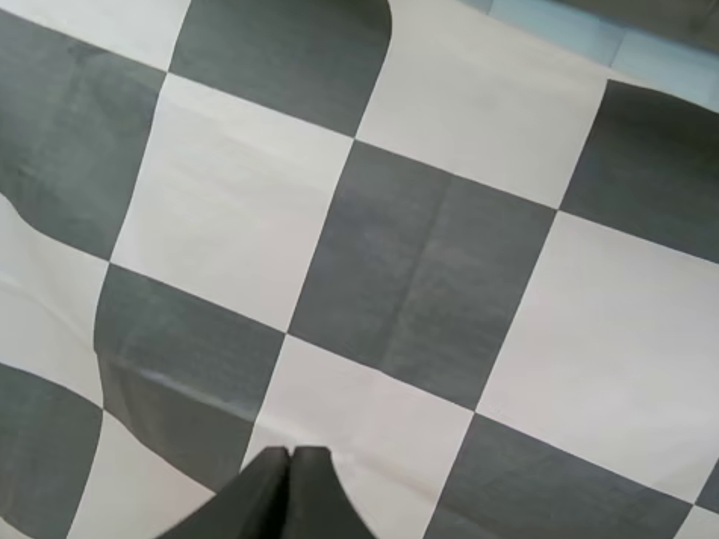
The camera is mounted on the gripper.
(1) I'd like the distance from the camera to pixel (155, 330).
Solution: around 471 mm
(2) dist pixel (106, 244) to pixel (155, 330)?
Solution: around 79 mm
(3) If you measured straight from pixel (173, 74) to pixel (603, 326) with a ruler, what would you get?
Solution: around 356 mm
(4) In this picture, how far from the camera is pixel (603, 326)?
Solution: around 393 mm
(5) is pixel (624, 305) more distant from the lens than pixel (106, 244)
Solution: no
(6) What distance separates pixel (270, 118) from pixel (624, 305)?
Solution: around 278 mm
